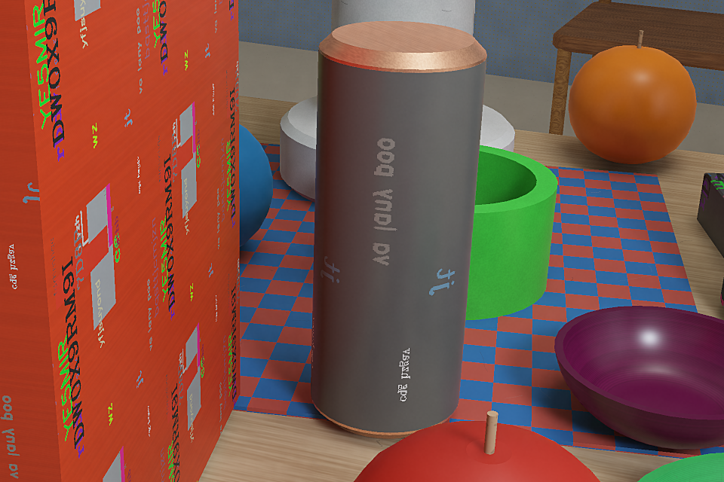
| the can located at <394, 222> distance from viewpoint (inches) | 13.9 |
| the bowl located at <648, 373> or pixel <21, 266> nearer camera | pixel <21, 266> |
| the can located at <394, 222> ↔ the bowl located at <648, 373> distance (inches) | 5.3 |
